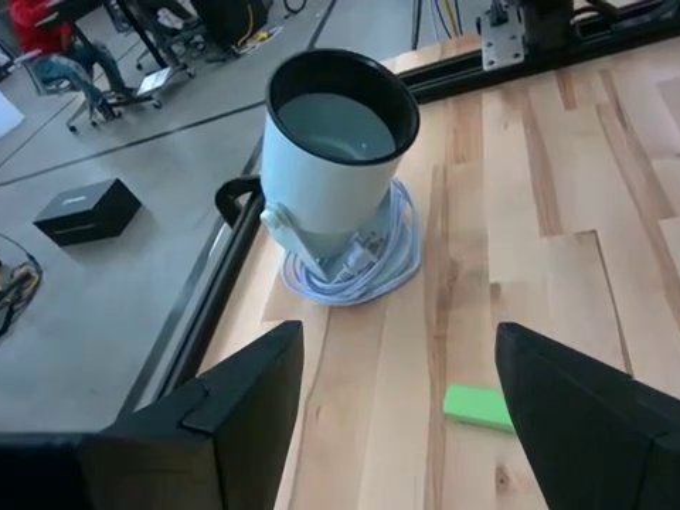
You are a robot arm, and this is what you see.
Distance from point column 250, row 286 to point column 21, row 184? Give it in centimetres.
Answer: 418.7 centimeters
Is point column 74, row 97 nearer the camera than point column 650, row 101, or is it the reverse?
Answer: point column 650, row 101
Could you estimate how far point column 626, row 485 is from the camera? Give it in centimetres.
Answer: 6.0 centimeters
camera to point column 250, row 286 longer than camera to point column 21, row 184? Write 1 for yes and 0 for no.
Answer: 0
